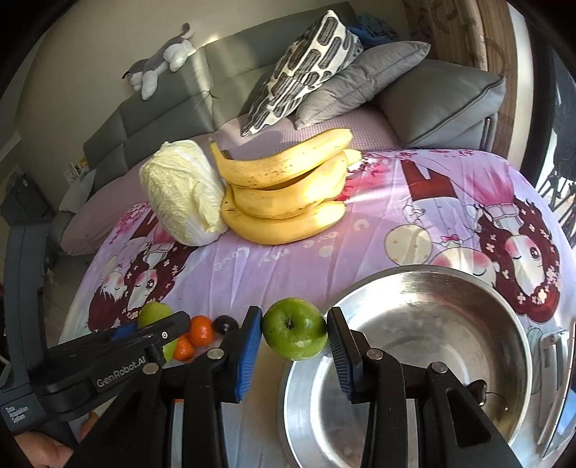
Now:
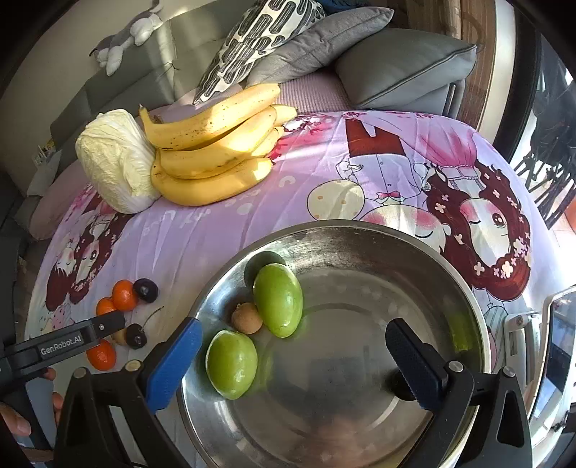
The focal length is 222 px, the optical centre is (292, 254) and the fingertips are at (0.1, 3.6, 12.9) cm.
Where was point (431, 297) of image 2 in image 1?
[488, 326]
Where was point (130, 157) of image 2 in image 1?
[203, 192]
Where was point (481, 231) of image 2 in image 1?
[522, 265]
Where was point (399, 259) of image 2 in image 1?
[464, 296]
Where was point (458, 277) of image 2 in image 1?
[509, 309]
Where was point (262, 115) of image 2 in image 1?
[336, 159]
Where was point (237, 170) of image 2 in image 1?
[315, 212]
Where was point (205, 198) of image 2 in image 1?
[282, 237]
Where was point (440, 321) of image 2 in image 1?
[495, 345]
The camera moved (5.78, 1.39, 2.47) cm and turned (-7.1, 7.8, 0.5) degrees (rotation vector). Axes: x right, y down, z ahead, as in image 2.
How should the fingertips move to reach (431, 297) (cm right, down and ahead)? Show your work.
Match in image 1: (488, 326)
Lens distortion: too large to triangulate
Depth by eye ≈ 14.9 cm
Right of the camera ≈ 11.1 cm
Down from the camera ≈ 3.5 cm
From the fingertips = (right, down, depth) − fingertips = (11.1, 3.5, 14.9) − (0.1, 3.6, 12.9) = (11.0, -0.1, 2.0) cm
If I closed now, would that point be between the fingertips? no
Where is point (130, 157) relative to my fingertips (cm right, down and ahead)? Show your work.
Match in image 1: (203, 192)
Lens distortion: too large to triangulate
Depth by eye ≈ 19.9 cm
Right of the camera ≈ -19.9 cm
Down from the camera ≈ -11.8 cm
From the fingertips = (right, down, depth) − fingertips = (-19.9, -11.8, 19.9) − (0.1, 3.6, 12.9) = (-20.0, -15.4, 7.0) cm
If I closed now, would that point be between the fingertips? no
